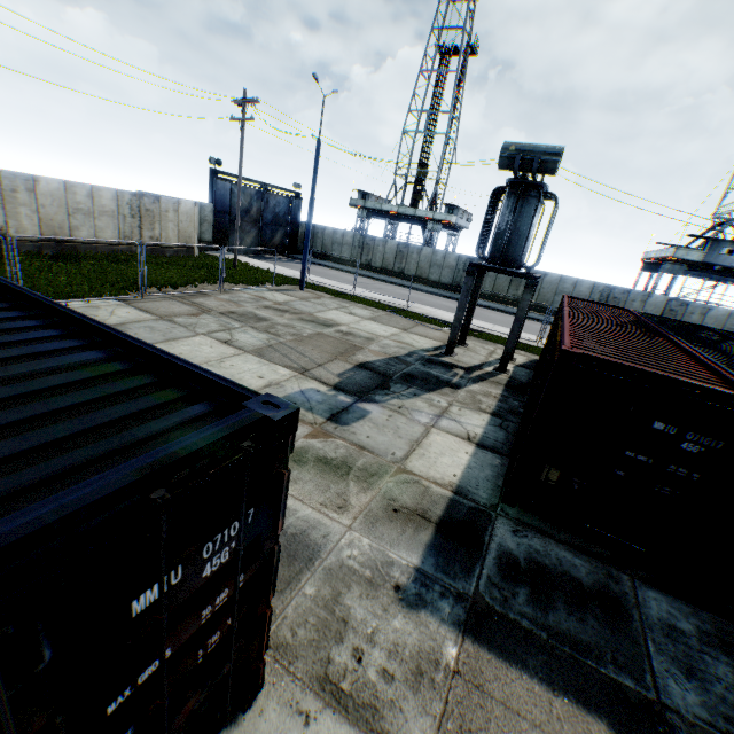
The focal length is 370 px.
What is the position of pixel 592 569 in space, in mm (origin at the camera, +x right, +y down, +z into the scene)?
(3440, 3090, 5602)

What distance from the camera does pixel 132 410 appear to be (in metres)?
2.24

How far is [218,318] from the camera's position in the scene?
13.8m

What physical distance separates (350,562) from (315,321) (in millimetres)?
12029

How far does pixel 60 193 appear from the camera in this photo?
58.3 ft

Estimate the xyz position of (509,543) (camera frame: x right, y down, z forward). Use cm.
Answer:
(226, 278, 580)

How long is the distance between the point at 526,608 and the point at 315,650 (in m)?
2.78

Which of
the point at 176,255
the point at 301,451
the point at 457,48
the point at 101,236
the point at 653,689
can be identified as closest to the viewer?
the point at 653,689

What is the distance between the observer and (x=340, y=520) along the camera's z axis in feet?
18.4

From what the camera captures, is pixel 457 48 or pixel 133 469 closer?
pixel 133 469

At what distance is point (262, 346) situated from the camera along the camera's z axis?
11852mm

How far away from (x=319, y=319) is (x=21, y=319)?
43.4 ft

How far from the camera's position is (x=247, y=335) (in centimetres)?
1262

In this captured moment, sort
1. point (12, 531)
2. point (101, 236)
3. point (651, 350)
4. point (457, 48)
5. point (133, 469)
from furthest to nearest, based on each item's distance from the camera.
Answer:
point (457, 48) > point (101, 236) > point (651, 350) > point (133, 469) > point (12, 531)

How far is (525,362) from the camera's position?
15.9m

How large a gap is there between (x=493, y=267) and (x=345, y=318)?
7023 mm

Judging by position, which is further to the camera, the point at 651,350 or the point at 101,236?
the point at 101,236

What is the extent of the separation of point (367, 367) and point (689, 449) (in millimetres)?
8135

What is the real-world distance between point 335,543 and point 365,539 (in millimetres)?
449

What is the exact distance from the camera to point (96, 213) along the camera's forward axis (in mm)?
19391

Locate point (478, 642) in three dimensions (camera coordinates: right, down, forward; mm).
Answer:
(1293, 3188, 4242)

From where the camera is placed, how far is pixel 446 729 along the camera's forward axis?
3432 millimetres

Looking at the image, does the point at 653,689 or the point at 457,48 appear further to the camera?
the point at 457,48
